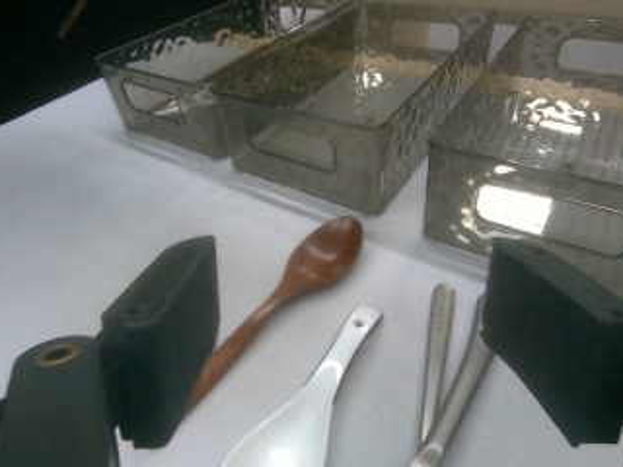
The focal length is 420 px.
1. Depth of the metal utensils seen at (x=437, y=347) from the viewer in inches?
9.3 inches
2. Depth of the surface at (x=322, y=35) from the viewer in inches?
17.8 inches
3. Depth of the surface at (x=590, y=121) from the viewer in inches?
15.5 inches
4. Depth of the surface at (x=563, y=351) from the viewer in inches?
2.9 inches
